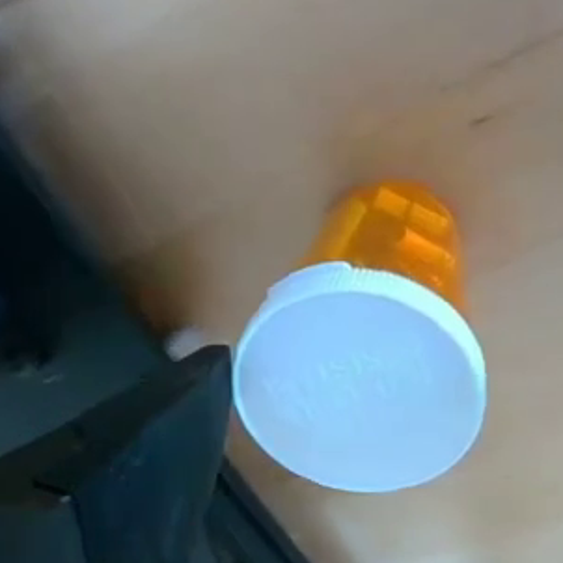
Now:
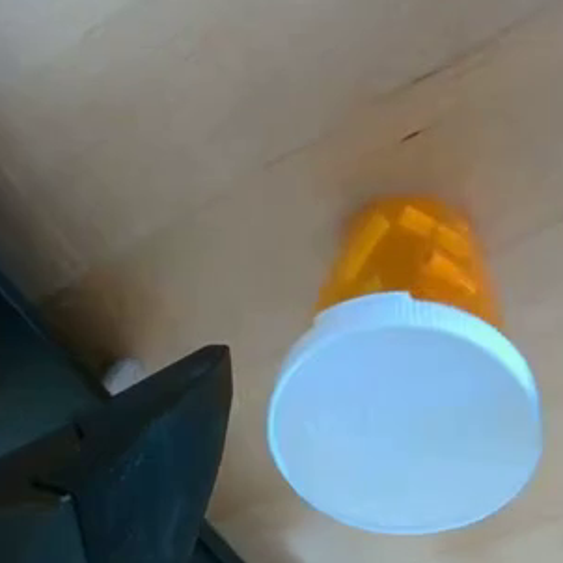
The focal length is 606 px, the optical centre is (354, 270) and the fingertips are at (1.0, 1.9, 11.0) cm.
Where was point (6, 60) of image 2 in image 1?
[90, 34]
